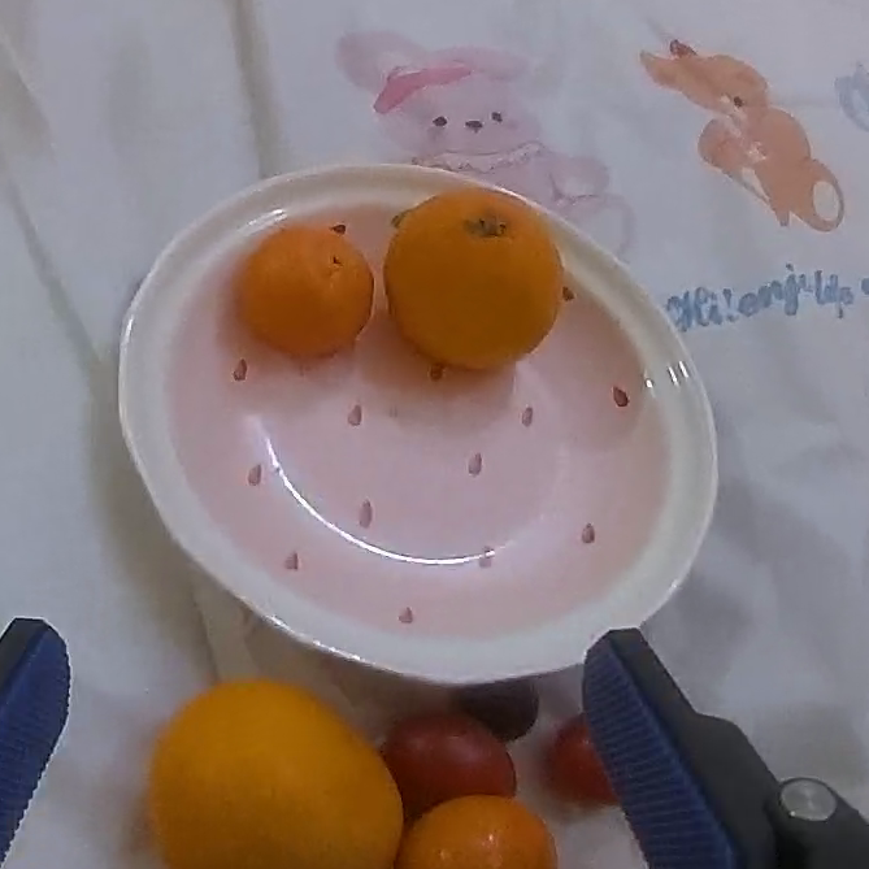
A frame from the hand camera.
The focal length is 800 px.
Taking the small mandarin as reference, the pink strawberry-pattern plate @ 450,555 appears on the right side in the photo.
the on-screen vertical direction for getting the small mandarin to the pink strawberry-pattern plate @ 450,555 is down
